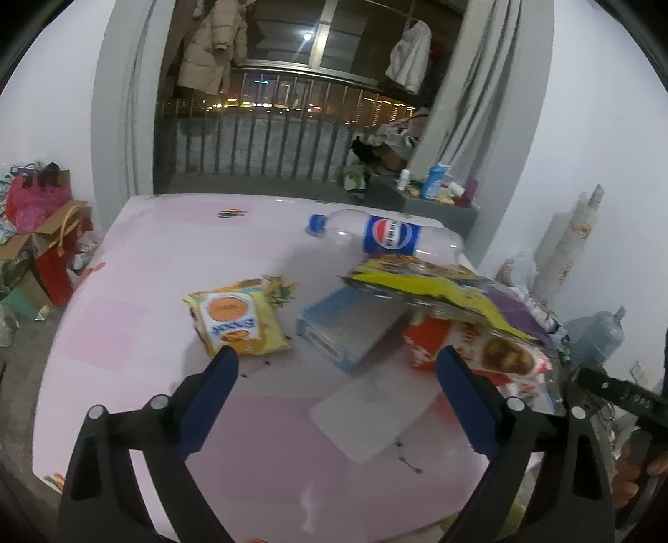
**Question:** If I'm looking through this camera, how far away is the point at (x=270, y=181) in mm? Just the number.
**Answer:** 2113

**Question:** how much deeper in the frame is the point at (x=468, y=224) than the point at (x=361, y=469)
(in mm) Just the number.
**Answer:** 1106

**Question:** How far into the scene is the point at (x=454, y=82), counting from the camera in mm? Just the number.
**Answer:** 961

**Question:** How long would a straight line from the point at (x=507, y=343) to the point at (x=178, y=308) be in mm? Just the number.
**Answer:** 347

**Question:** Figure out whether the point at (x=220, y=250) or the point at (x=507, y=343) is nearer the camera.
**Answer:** point at (x=507, y=343)

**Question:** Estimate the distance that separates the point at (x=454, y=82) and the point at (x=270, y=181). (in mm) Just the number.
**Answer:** 1681

